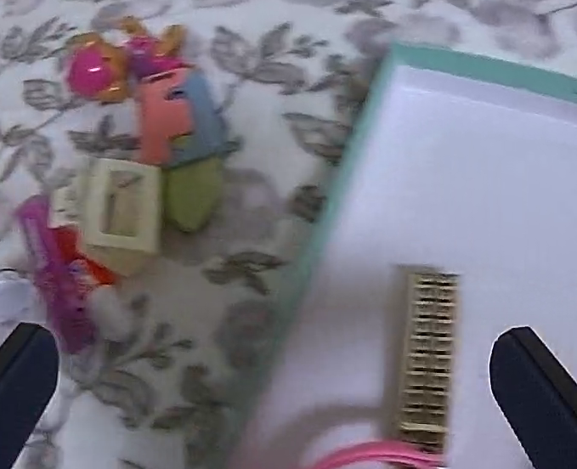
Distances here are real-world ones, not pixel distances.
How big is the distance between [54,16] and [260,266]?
309mm

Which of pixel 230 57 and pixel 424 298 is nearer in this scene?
pixel 424 298

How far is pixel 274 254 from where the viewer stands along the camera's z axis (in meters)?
0.249

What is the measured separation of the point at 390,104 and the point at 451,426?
169 mm

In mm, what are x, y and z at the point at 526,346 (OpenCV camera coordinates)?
(48, 23, 97)

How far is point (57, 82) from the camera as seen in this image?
34.1 cm

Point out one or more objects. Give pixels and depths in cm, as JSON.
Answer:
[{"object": "tan ridged bar", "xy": [427, 358], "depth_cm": 19.5}]

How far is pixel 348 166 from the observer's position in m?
0.230

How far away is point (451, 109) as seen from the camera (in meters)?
0.270

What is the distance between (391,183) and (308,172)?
0.044 m

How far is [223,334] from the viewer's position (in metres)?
0.233

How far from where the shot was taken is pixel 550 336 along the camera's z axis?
204 millimetres

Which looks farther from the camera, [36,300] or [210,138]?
[210,138]

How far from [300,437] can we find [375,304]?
2.58 inches

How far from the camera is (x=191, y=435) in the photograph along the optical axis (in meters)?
0.212

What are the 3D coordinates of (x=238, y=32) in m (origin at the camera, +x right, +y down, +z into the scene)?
(-0.033, -0.135, 0.332)

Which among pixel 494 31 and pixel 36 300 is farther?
pixel 494 31

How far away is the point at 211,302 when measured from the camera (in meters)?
0.242
